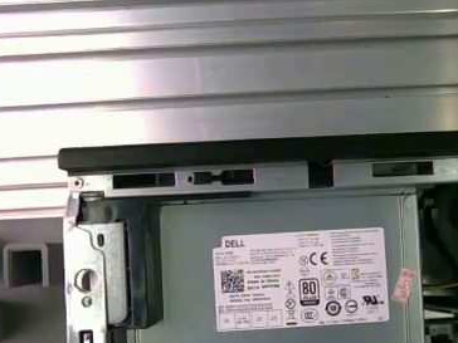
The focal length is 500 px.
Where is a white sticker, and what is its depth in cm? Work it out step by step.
Location: (302, 278)
Opposite edges: (215, 284), (385, 274)
Apparent size = √((385 - 215)² + (284 - 274)²) = 170 px
True size ≈ 7.6 cm
Distance from the camera = focal length · true size / apparent size = 500 · 7.6 / 170 = 22.4 cm
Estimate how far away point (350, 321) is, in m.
0.222
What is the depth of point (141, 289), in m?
0.210
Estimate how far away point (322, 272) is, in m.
0.222
